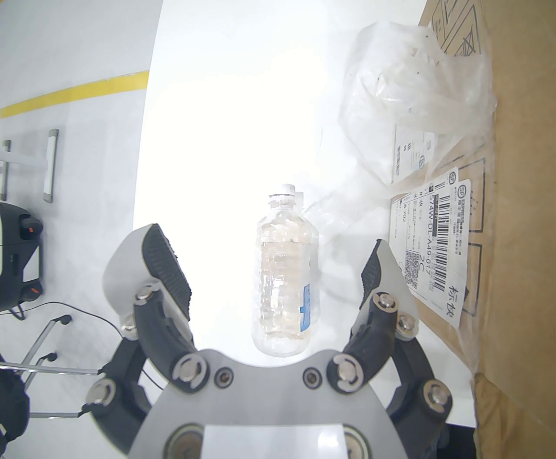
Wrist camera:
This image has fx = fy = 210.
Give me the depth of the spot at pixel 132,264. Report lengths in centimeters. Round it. Approx. 9 centimeters
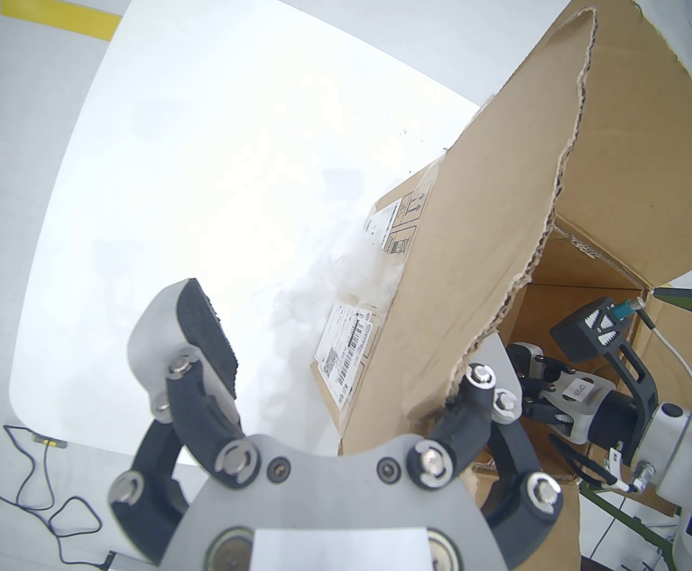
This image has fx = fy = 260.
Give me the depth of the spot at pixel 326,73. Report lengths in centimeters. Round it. Approx. 32 centimeters
